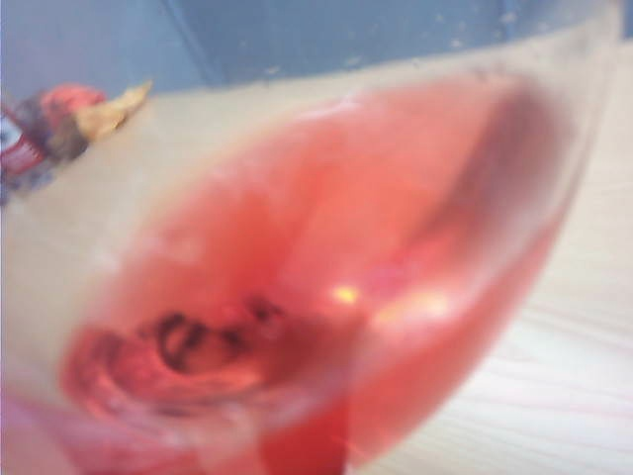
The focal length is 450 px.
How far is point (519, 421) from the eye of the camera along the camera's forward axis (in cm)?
21.5

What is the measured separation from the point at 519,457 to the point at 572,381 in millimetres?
46

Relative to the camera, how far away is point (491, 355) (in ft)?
0.81

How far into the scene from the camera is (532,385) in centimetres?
22.6

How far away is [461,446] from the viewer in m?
0.22

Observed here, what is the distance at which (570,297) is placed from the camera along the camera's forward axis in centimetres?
25.3

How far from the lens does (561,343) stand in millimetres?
236

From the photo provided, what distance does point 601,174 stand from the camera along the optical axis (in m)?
0.32

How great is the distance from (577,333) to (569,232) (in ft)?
0.26

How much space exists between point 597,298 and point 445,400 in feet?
0.33

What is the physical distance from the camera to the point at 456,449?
217 millimetres

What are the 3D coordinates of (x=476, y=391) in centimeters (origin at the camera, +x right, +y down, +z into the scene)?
(8.0, 8.1, 23.5)

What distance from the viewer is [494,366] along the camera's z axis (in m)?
0.24

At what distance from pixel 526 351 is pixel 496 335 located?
0.063 ft

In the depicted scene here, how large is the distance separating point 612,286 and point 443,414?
117 mm

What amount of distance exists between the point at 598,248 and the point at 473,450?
0.472ft

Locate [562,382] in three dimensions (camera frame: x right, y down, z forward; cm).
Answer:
(11.7, 7.1, 22.1)

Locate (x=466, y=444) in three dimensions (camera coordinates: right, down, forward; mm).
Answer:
(69, 100, 217)
